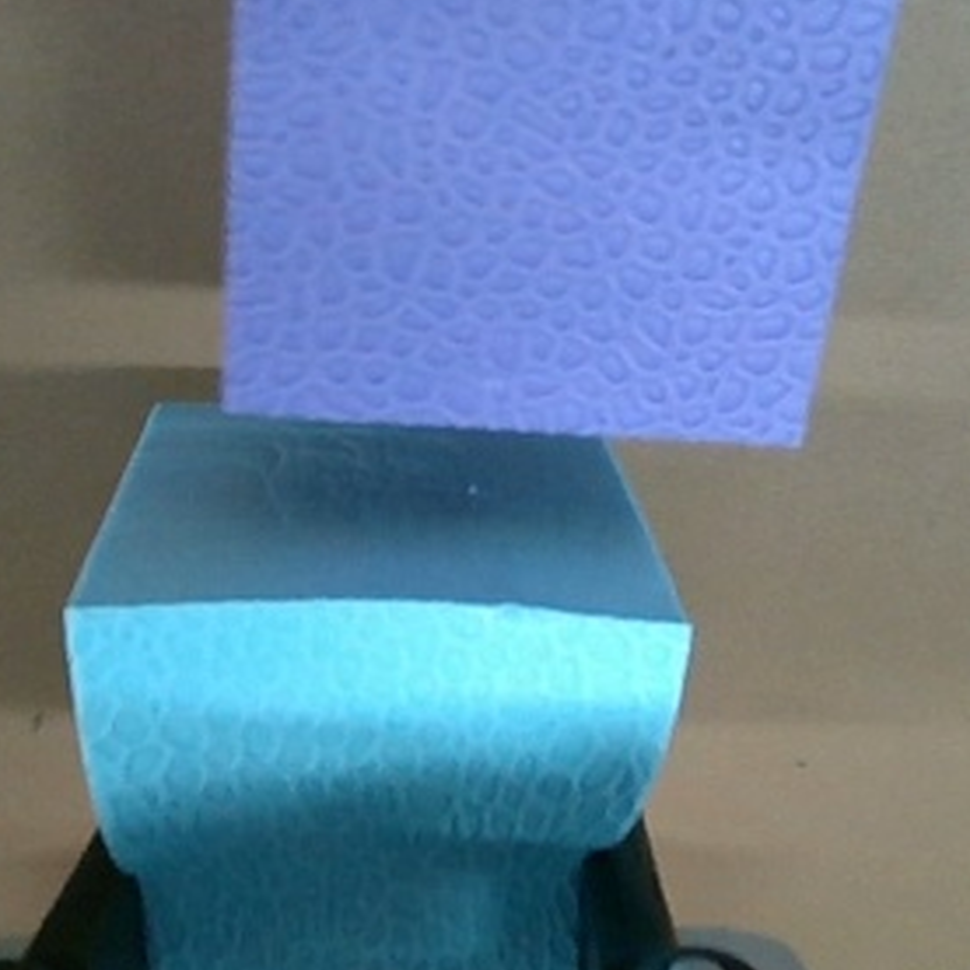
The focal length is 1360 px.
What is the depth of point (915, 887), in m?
0.25
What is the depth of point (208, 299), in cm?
19.5
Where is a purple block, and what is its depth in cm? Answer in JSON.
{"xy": [562, 110], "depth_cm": 12.3}
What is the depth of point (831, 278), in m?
0.13
